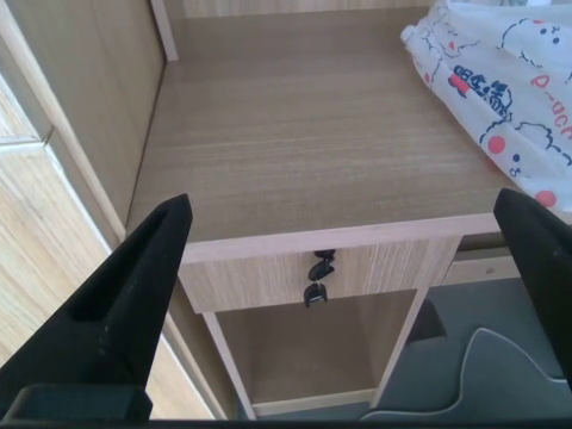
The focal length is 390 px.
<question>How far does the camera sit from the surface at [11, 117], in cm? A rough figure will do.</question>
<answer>Approximately 24 cm.</answer>
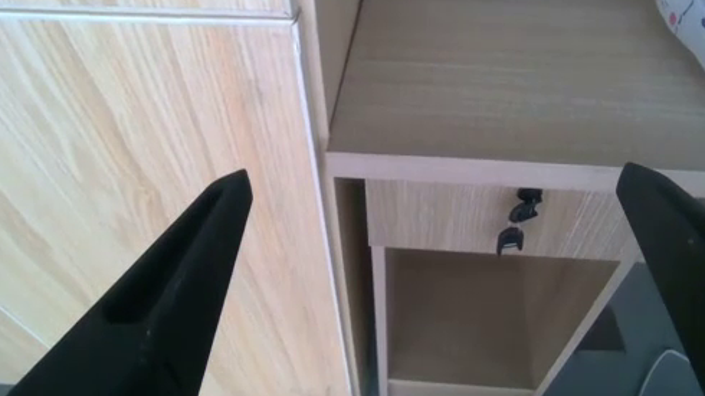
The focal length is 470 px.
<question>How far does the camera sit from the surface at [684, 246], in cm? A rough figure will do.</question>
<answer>Approximately 9 cm.</answer>
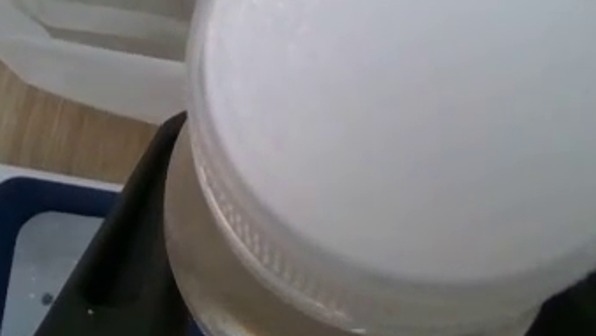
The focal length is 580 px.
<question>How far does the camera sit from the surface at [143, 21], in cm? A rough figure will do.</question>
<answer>Approximately 31 cm.</answer>
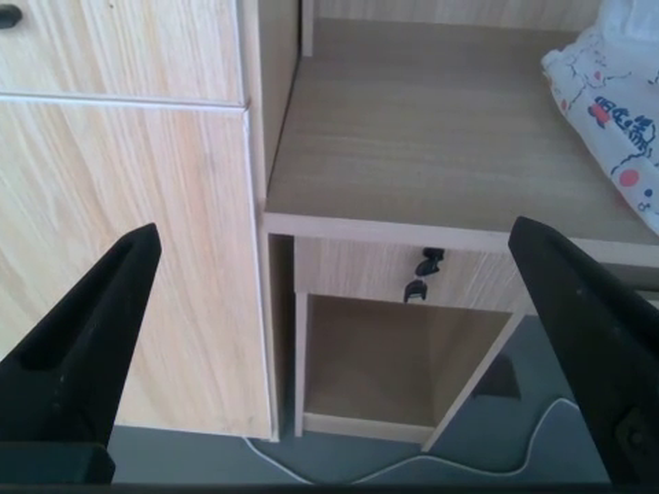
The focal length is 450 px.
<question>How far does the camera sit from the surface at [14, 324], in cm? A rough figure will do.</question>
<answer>Approximately 64 cm.</answer>
